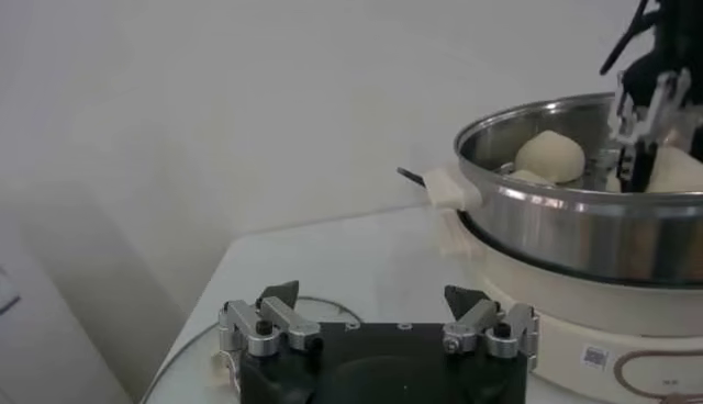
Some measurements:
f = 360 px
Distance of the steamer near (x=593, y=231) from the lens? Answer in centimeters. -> 24.2 cm.
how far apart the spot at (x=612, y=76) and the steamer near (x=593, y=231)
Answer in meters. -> 0.544 m.
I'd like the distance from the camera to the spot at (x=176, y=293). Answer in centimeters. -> 83.0 cm.
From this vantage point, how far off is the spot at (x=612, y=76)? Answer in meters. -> 0.630 m.
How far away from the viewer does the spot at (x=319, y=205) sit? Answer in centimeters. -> 73.9 cm.
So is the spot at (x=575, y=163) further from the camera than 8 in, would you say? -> Yes.
